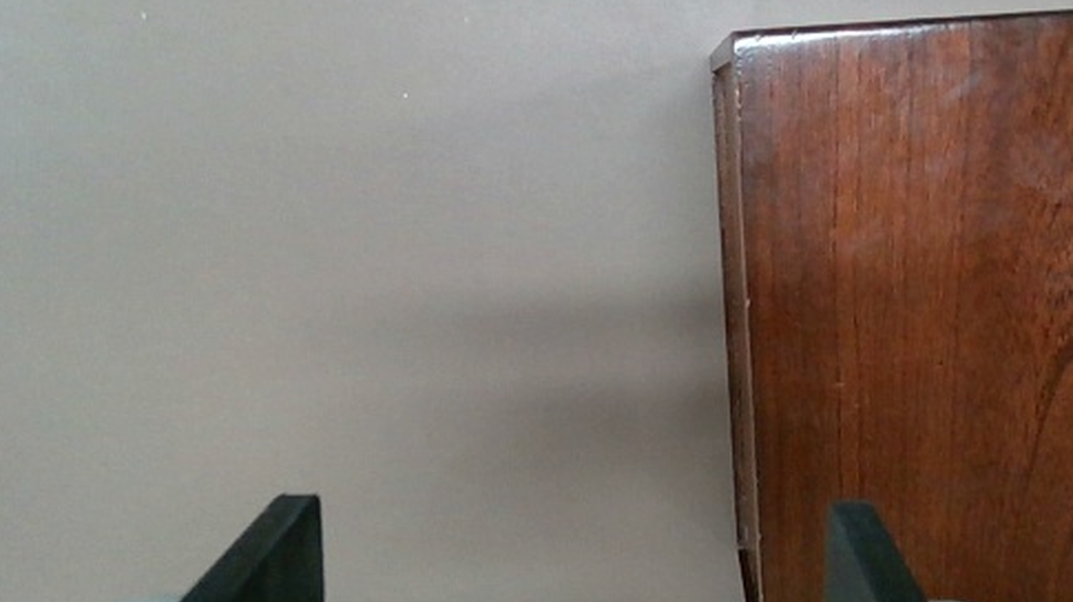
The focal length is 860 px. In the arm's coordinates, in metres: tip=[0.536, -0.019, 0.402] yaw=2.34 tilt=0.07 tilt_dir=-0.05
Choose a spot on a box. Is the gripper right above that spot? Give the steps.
Box: at (1047, 364)
Spot straight below the gripper: (646, 207)
Offset right in the image: about 0.173 m
Offset up in the image: about -0.037 m
Image right, in the arm's axes = (cos(yaw), sin(yaw)) = (cos(2.34), sin(2.34)) = (-0.696, 0.718)
Image up, in the arm's axes = (-sin(yaw), cos(yaw)) = (-0.718, -0.696)
Move = offset right * image right + offset up * image up = 0.173 * (-0.696, 0.718) + (-0.037) * (-0.718, -0.696) = (-0.094, 0.150) m
Goal = tip + move = (0.536, -0.019) + (-0.094, 0.150) = (0.442, 0.131) m
Length of the move = sqrt((-0.094)^2 + 0.150^2) = 0.177 m
Lined up (within 0.02 m)? 0.177 >= 0.02, so no
